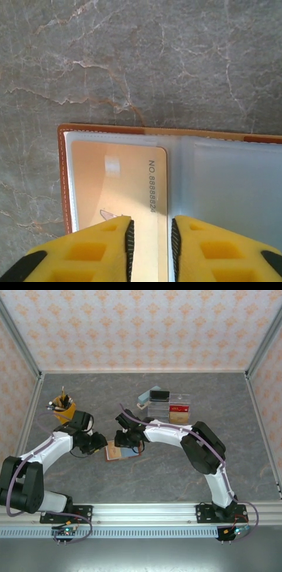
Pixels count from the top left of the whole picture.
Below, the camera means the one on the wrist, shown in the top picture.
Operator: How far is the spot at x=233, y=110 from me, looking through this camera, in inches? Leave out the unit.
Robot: 3.4
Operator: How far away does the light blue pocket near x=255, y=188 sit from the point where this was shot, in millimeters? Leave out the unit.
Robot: 80
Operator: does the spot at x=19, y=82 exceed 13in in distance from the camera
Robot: no
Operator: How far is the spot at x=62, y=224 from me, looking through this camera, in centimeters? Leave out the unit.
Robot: 15.9
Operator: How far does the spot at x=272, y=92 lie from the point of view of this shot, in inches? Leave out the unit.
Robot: 3.1
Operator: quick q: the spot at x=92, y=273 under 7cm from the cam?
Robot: yes
